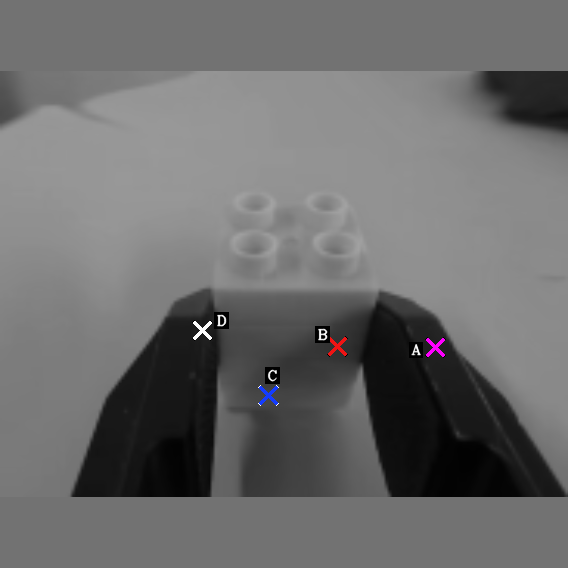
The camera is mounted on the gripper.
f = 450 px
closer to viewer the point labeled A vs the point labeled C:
the point labeled A
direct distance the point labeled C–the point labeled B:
21 millimetres
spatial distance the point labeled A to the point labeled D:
38 millimetres
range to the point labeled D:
76 millimetres
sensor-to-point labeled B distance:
95 millimetres
